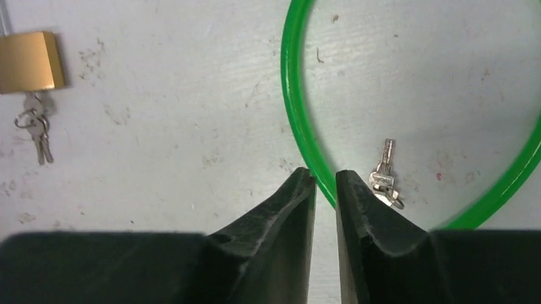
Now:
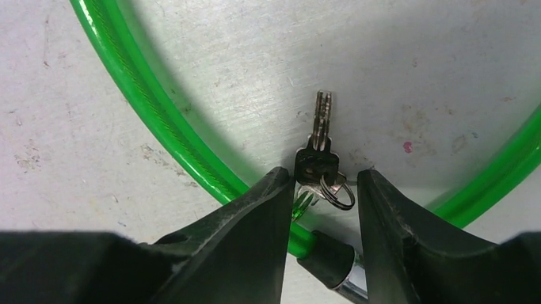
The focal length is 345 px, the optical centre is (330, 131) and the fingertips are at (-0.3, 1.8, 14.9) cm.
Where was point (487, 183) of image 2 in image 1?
[485, 202]
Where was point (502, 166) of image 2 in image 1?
[494, 192]
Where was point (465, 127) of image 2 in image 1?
[473, 167]
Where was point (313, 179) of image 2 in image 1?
[380, 192]
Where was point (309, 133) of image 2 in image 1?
[382, 162]
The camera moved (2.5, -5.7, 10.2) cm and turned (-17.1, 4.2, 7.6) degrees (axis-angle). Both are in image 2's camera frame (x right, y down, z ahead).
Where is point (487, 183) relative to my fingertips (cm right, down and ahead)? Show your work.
In image 1: (485, 202)
Lens distortion: small
Corrected for the turn = (485, 202) rotated by (17.1, -4.2, -7.6) degrees = (455, 79)
Parallax in y = 79 - 183 = -104 px
Pixels from centre = 79 - 131 = -52 px
Depth = (focal length * move down - pixels from centre * move ahead) / parallax = (345 * (-5.7) - (-52) * 10.2) / (-104) = (-1966.5 - (-530.4)) / (-104) = -1436.1 / (-104) = 13.8 cm
Right of the camera = (x - centre x) * depth / focal length = (487 - 330) * 13.8 / 345 = 6.3 cm
Down from the camera = (y - centre y) * depth / focal length = (183 - 131) * 13.8 / 345 = 2.1 cm
From the fingertips = (right, down, depth) - fingertips = (6.3, 2.1, 13.8) - (-0.3, 1.8, 14.9) = (6.6, 0.3, -1.1) cm
Between the fingers? no
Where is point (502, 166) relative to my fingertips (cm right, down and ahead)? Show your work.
In image 1: (494, 192)
Lens distortion: small
Corrected for the turn = (494, 192) rotated by (17.1, -4.2, -7.6) degrees = (464, 68)
Parallax in y = 68 - 166 = -98 px
Pixels from centre = 68 - 131 = -63 px
Depth = (focal length * move down - pixels from centre * move ahead) / parallax = (345 * (-5.7) - (-63) * 10.2) / (-98) = (-1966.5 - (-642.6)) / (-98) = -1323.9 / (-98) = 13.5 cm
Right of the camera = (x - centre x) * depth / focal length = (502 - 330) * 13.5 / 345 = 6.7 cm
Down from the camera = (y - centre y) * depth / focal length = (166 - 131) * 13.5 / 345 = 1.4 cm
From the fingertips = (right, down, depth) - fingertips = (6.7, 1.4, 13.5) - (-0.3, 1.8, 14.9) = (7.0, -0.4, -1.4) cm
Between the fingers? no
